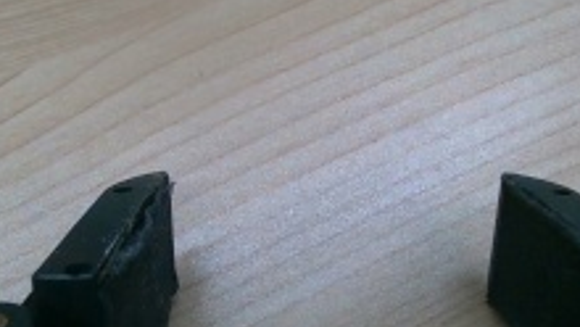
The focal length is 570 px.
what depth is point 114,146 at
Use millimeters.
It's about 124 millimeters away.

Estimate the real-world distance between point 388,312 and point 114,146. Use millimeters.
That's roughly 67 millimeters.

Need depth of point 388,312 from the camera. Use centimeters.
It's roughly 10.5 centimeters from the lens.

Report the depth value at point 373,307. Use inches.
4.2 inches or so.

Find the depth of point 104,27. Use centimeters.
Around 14.2 centimeters.

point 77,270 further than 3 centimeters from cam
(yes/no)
Yes

